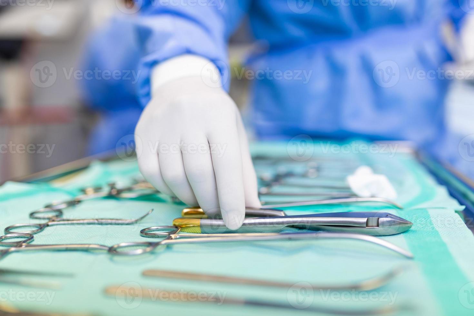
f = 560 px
Between the white latex glove and the spot at pixel <321, 265>, the more distant from the lens is the white latex glove.
The distance between the lens and the scissors ring handle located at <134, 251> is 15.7 inches.
From the viewpoint of this photo, the glove cuff is 21.7 inches away.
The curved forceps located at <210, 238> is at a depth of 16.3 inches.
The spot at pixel <398, 258> is at a depth of 15.1 inches.
As the crow flies, the white latex glove located at <196, 142> to the glove cuff located at <182, 70> is 4.6 inches.
Measured from the camera, the spot at pixel <213, 107> is 18.5 inches away.
The spot at pixel <25, 262> is at a depth of 15.5 inches.
